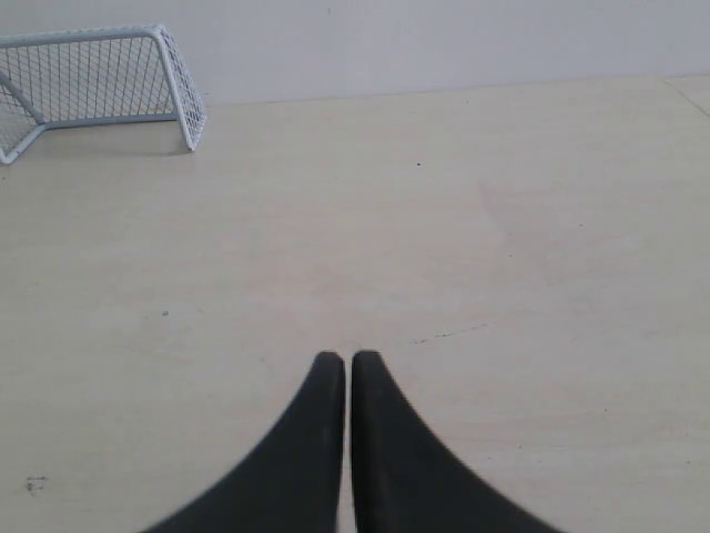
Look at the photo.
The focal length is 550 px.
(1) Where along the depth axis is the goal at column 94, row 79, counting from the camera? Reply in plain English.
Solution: The range from the camera to the goal at column 94, row 79 is 0.63 m.
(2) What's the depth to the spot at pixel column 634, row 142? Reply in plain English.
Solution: The distance from the camera to the spot at pixel column 634, row 142 comes out to 0.55 m.
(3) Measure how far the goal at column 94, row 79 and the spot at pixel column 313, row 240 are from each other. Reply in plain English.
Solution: The vector from the goal at column 94, row 79 to the spot at pixel column 313, row 240 has a length of 0.37 m.
